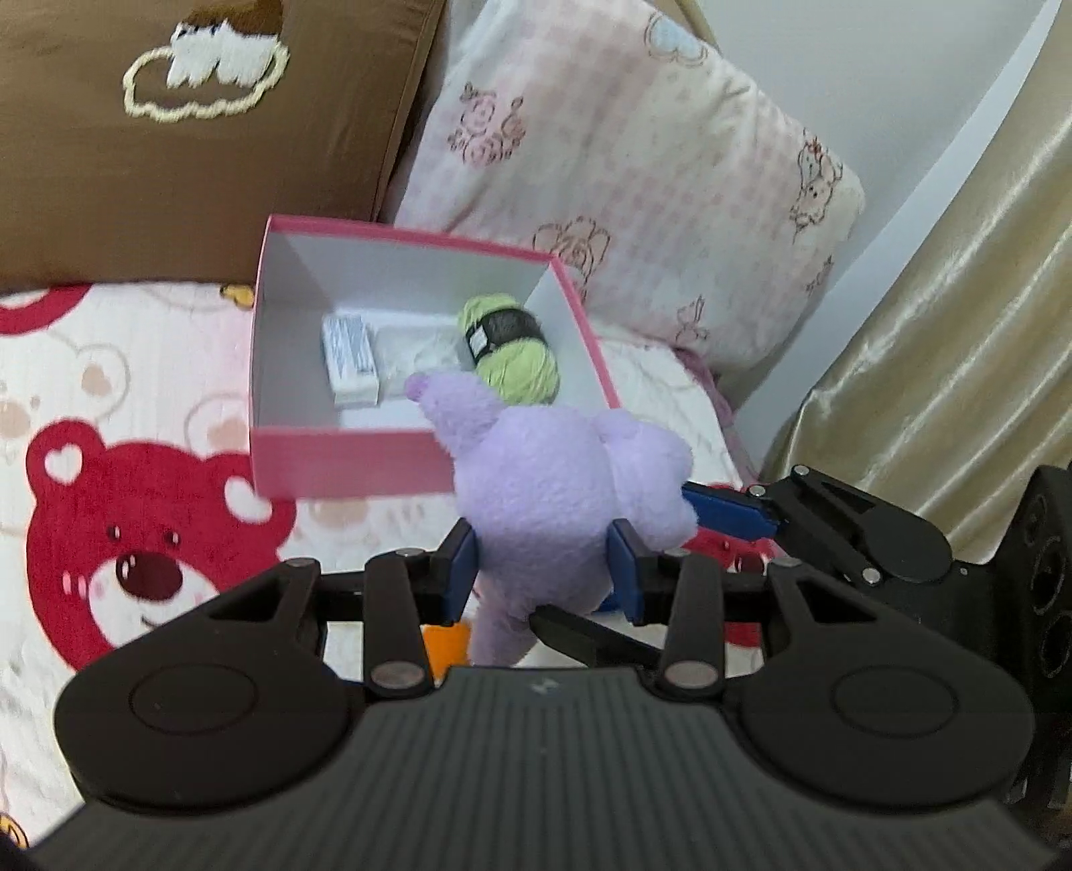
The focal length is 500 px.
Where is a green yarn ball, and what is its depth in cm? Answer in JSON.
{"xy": [513, 349], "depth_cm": 45.4}
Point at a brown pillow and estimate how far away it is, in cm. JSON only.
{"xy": [202, 148], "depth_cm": 30.3}
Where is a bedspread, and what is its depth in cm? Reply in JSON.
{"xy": [135, 376], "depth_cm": 32.6}
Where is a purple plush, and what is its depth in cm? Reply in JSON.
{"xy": [557, 496], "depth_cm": 14.4}
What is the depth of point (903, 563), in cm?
14.7
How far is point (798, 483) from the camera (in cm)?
19.7
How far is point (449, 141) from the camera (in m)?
0.424
